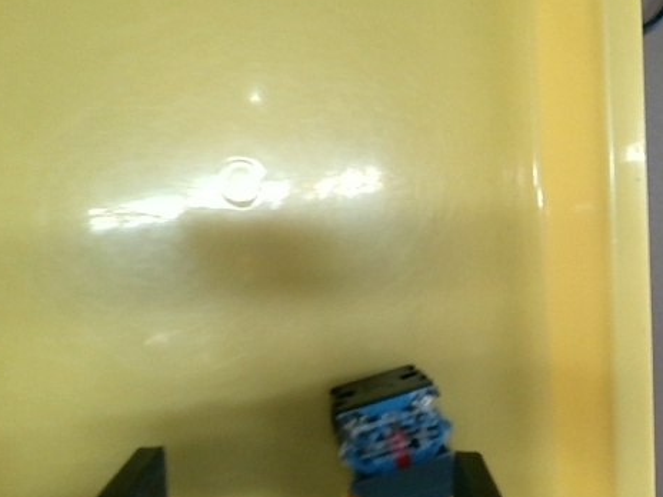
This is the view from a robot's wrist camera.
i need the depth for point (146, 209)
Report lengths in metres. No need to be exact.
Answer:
0.19 metres
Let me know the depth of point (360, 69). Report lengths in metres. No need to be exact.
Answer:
0.20 metres
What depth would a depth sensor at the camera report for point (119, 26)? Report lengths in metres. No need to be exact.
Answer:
0.19 metres
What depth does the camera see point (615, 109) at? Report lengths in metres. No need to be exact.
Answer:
0.18 metres
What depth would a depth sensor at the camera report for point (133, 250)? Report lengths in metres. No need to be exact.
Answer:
0.19 metres
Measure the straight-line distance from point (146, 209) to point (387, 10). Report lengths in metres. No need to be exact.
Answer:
0.11 metres
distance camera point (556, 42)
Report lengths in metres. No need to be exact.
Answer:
0.20 metres
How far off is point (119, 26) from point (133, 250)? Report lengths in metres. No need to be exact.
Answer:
0.07 metres
